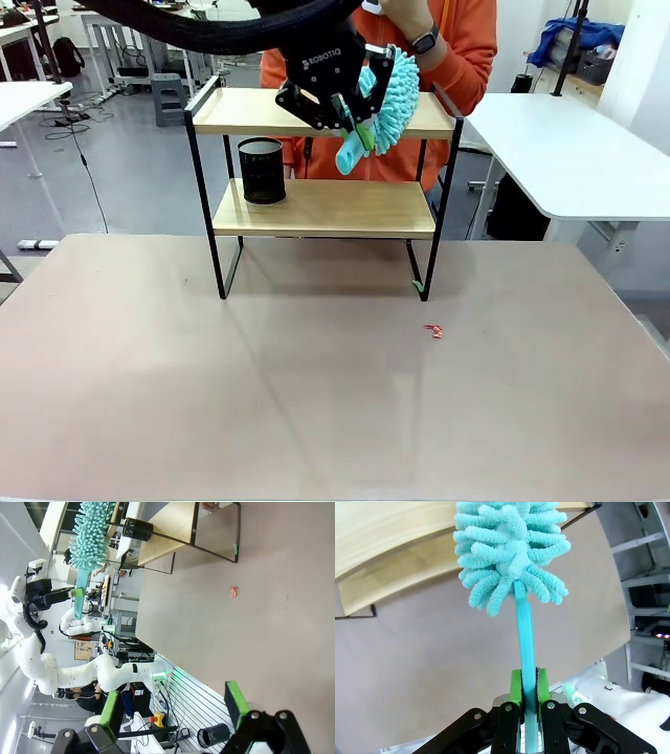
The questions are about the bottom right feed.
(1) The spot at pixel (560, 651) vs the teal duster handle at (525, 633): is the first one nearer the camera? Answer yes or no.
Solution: no
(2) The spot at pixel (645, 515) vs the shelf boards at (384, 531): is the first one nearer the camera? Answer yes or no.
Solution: no
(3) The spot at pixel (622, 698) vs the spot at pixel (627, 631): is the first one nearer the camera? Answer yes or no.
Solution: yes
